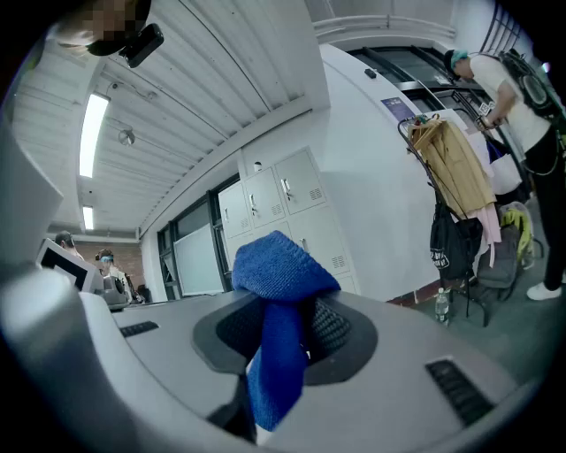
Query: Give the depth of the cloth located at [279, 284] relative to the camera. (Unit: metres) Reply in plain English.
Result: 0.08 meters.
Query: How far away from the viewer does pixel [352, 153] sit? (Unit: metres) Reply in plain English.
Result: Somewhere near 1.21 meters.
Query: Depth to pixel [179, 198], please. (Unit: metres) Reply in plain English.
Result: 2.31 meters from the camera.
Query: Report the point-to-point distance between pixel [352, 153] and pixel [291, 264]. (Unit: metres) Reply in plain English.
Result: About 1.52 meters.
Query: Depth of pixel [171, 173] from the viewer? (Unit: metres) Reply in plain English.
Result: Its depth is about 1.96 meters.
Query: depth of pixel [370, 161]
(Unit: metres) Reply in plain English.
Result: I'd say 1.13 meters.
